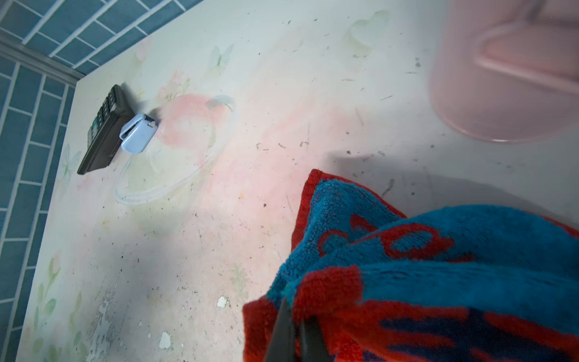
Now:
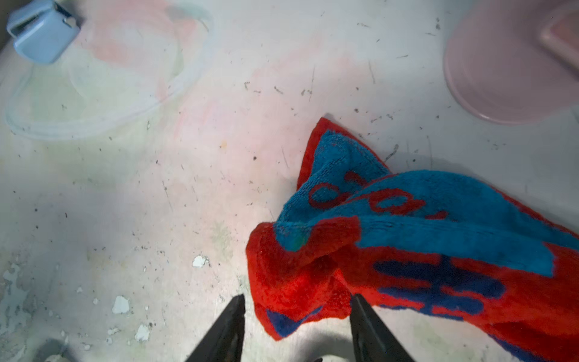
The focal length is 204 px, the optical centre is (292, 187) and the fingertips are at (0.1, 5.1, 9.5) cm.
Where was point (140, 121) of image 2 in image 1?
[187, 184]
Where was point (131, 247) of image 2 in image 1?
[175, 288]
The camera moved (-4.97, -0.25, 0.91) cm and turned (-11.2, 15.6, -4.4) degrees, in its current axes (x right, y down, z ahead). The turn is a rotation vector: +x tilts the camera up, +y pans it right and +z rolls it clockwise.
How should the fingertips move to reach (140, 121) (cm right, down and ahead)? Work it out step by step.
In image 1: (187, 184)
Lens distortion: small
Without the rotation = (187, 184) rotated by (11.2, -15.6, 4.4) degrees = (100, 125)
Parallax in x = 100 − 140 = -40 px
Pixels from centre = 100 − 292 = -192 px
Depth = (focal length × move right − pixels from centre × move ahead) / parallax = (204 × (-4.97) − (-192) × 0.91) / (-40) = (-1013.88 − (-174.72)) / (-40) = -839.16 / (-40) = 21.0 cm
Right of the camera ≈ -15.7 cm
Down from the camera ≈ -6.3 cm
Offset = (right, down, depth) − fingertips = (-15.7, -6.3, 21.0) − (0.1, 5.1, 9.5) = (-15.8, -11.4, 11.5) cm
If I closed now, would that point be between the fingertips? no
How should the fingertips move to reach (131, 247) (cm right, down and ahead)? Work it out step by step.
In image 1: (175, 288)
Lens distortion: small
Without the rotation = (175, 288) rotated by (11.2, -15.6, 4.4) degrees = (92, 246)
Parallax in x = 92 − 131 = -39 px
Pixels from centre = 92 − 292 = -200 px
Depth = (focal length × move right − pixels from centre × move ahead) / parallax = (204 × (-4.97) − (-200) × 0.91) / (-39) = (-1013.88 − (-182)) / (-39) = -831.88 / (-39) = 21.3 cm
Right of the camera ≈ -16.9 cm
Down from the camera ≈ 5.8 cm
Offset = (right, down, depth) − fingertips = (-16.9, 5.8, 21.3) − (0.1, 5.1, 9.5) = (-17.0, 0.7, 11.8) cm
If I closed now, would that point be between the fingertips? no
